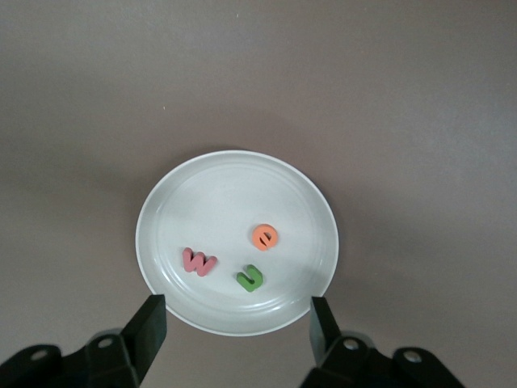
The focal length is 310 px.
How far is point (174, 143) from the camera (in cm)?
30.5
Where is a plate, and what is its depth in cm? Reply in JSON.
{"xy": [205, 208], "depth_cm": 31.6}
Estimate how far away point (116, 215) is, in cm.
32.7
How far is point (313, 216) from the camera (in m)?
0.309
